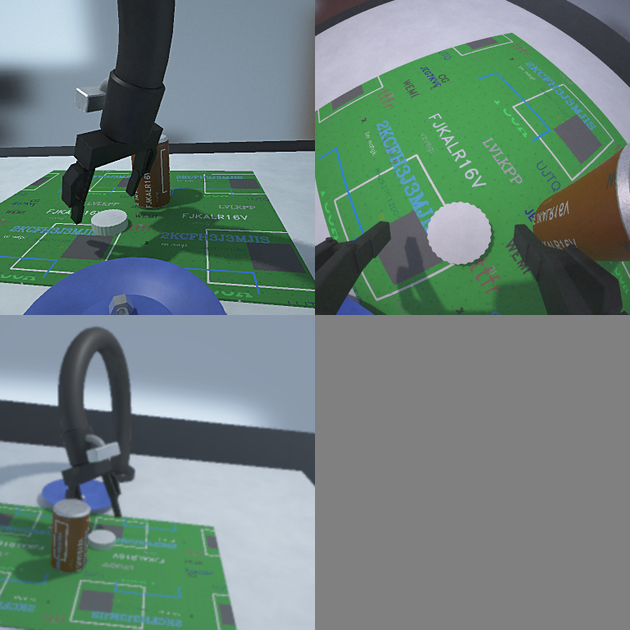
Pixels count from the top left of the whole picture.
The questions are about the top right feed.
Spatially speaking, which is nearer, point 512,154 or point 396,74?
point 512,154

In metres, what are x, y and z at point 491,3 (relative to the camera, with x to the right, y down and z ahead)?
(0.055, -0.415, 0.401)

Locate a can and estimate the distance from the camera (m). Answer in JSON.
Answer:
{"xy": [615, 208], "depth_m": 0.068}

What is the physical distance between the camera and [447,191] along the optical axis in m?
0.184

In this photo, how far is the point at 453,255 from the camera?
14.5 centimetres

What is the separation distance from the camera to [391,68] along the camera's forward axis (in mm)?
261

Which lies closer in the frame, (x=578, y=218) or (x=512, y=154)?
(x=578, y=218)

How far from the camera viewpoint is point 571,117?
235 millimetres

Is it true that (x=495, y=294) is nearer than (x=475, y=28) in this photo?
Yes

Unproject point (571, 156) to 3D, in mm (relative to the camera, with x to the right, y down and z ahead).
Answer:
(118, -1, 209)

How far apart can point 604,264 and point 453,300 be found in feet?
0.543

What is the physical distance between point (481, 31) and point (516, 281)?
15.60 inches

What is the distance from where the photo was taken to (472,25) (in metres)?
0.328

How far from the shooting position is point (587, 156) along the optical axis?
0.694ft

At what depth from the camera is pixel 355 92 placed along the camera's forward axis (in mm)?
234

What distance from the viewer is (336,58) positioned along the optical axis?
278 millimetres

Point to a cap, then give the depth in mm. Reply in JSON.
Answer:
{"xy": [458, 233], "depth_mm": 154}

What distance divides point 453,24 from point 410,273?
42.3 centimetres

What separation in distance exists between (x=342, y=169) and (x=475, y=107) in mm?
175
